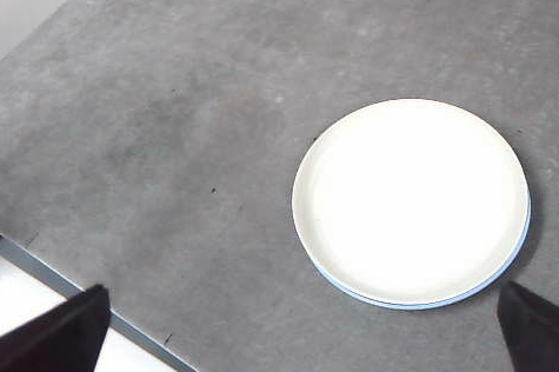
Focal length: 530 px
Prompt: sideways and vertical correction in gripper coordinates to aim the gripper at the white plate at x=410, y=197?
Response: The gripper should go 9.8 centimeters right and 12.7 centimeters down.

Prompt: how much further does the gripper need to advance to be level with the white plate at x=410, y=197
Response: Approximately 34.5 centimeters.

